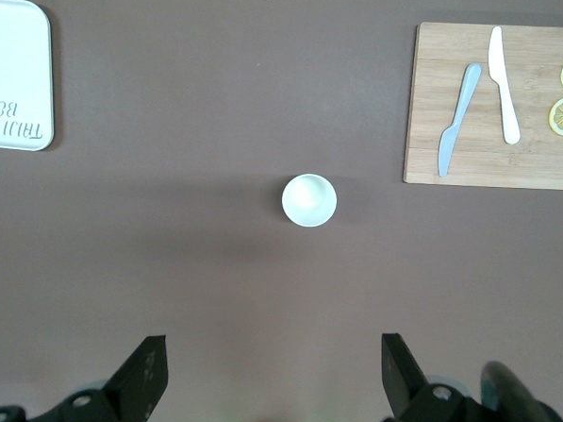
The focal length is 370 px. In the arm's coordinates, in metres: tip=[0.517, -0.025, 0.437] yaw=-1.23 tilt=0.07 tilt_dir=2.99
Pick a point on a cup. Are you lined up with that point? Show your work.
Cup: at (309, 195)
Going straight down, the gripper lands at: (297, 197)
Offset right in the image ≈ 0.019 m
Offset up in the image ≈ 0.002 m
Image right, in the arm's axes = (cos(yaw), sin(yaw)) = (cos(-1.23), sin(-1.23)) = (0.334, -0.942)
Image up, in the arm's axes = (-sin(yaw), cos(yaw)) = (0.942, 0.334)
Move = offset right * image right + offset up * image up = 0.019 * (0.334, -0.942) + 0.002 * (0.942, 0.334) = (0.008, -0.017) m
Goal = tip + move = (0.517, -0.025) + (0.008, -0.017) = (0.525, -0.042) m
Length of the move = sqrt(0.008^2 + (-0.017)^2) = 0.019 m
Lined up (within 0.02 m)? 0.019 < 0.02, so yes
